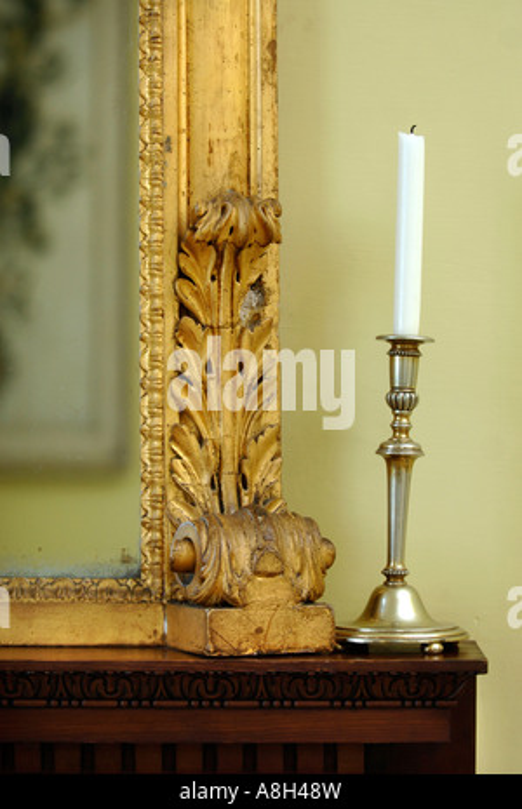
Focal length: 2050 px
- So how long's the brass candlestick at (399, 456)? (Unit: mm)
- I'd guess 258 mm.
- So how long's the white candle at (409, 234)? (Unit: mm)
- I'd guess 172 mm.
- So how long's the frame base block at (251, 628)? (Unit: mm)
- I'd guess 137 mm.
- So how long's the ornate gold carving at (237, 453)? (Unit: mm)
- I'd guess 389 mm.
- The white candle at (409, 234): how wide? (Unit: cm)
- Probably around 2.1 cm.
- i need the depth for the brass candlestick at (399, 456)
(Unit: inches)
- It's 69.2 in away.
